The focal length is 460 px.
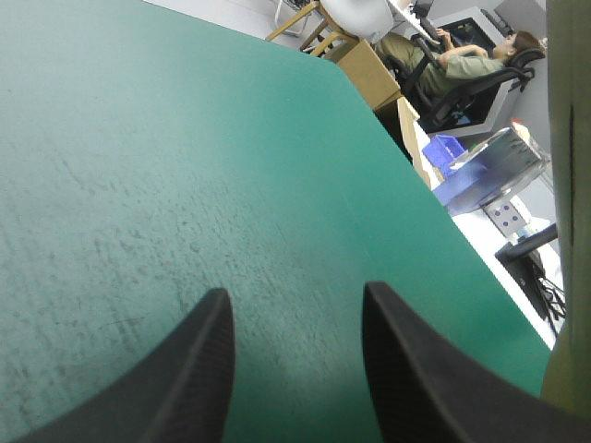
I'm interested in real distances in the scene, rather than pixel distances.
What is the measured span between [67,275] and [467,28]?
2867 mm

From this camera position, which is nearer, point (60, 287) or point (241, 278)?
point (60, 287)

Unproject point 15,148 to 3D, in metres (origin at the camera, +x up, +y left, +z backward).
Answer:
(0.037, 0.203, -0.339)

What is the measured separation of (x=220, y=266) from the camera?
0.398m

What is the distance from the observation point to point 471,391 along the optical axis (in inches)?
2.74

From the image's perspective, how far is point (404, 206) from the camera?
75.6 centimetres

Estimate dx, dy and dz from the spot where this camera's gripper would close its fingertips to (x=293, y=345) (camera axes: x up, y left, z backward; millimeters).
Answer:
(-96, 1, -277)

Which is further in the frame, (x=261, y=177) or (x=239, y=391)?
(x=261, y=177)

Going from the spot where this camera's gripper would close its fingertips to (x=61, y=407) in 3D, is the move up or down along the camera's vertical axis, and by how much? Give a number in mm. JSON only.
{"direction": "down", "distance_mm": 84}

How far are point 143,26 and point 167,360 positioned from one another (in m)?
0.566

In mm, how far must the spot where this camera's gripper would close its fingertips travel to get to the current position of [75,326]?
222

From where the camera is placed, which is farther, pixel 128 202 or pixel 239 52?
pixel 239 52

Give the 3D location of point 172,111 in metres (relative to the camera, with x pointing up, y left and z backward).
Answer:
(0.095, 0.130, -0.494)

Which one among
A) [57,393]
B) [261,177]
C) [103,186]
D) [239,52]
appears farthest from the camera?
[239,52]

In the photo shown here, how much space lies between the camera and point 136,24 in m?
0.561

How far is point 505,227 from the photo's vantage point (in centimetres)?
143.1

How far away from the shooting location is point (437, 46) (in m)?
2.631

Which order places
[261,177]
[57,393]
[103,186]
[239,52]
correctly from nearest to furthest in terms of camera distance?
[57,393], [103,186], [261,177], [239,52]

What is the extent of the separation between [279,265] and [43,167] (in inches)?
8.72

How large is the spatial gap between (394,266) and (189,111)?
32.6cm

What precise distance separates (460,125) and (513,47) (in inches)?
18.17

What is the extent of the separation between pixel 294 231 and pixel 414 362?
0.425m

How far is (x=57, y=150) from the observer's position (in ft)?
1.190

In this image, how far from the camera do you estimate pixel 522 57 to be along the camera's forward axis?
2.289 m

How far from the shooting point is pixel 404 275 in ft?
1.992

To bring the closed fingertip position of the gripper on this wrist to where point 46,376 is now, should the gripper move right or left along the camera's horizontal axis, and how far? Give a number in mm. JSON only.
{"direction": "left", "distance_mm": 140}

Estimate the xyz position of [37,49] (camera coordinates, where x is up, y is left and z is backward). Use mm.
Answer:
(136, 232, -420)
